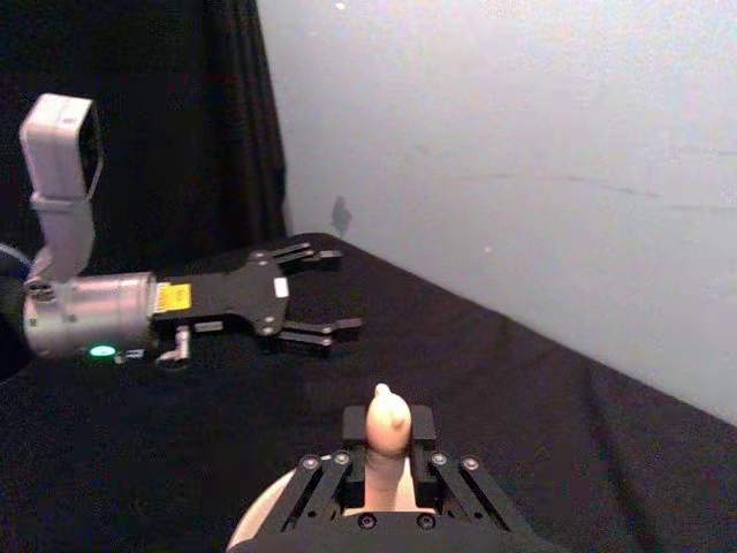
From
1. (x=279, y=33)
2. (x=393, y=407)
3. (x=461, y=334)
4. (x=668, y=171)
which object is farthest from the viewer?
(x=279, y=33)

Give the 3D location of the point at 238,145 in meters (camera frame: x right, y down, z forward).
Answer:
(-0.255, -0.263, 0.908)

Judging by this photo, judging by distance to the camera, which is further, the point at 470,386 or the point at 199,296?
the point at 470,386

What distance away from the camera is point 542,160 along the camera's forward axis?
45.4 cm

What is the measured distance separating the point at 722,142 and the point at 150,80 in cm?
86.9

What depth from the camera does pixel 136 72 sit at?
0.813 metres

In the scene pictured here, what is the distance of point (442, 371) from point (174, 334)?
0.259 meters

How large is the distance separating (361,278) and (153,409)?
13.46 inches

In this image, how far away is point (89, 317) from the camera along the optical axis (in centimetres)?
29.9

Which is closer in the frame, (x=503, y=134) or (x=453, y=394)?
(x=453, y=394)

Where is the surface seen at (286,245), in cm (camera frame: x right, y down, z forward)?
(-14.7, -5.7, 83.6)

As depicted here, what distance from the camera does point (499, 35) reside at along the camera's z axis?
1.488 feet

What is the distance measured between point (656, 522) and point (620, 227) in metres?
0.239

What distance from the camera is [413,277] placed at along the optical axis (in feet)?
2.178

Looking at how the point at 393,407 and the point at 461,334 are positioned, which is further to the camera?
the point at 461,334

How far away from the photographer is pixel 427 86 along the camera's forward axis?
553 mm

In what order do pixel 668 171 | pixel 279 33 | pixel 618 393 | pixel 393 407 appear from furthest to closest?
pixel 279 33 → pixel 618 393 → pixel 668 171 → pixel 393 407

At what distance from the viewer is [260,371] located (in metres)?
0.481

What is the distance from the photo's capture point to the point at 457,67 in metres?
0.507

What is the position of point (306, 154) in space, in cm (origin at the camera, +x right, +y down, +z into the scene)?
(-11.1, -23.0, 85.3)

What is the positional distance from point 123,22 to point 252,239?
0.447 m

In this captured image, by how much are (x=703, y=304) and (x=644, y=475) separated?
150 mm

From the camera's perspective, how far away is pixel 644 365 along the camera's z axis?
428 mm
